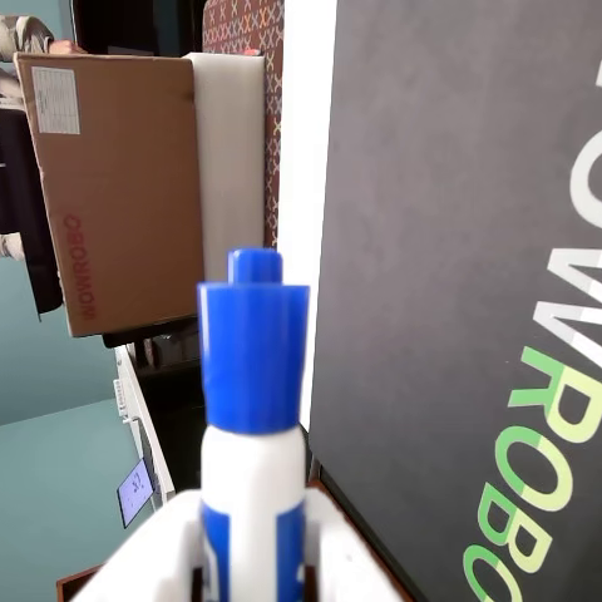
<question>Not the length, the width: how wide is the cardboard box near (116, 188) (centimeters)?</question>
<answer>20.0 cm</answer>
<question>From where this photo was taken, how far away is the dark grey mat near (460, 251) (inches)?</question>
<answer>8.7 in</answer>
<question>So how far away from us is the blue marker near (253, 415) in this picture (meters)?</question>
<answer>0.083 m</answer>
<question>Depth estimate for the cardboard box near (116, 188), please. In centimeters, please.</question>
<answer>58.2 cm</answer>
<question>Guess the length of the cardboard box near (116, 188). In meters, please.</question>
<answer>0.367 m</answer>
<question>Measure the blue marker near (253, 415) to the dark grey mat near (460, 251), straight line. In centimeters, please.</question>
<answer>17.7 cm</answer>
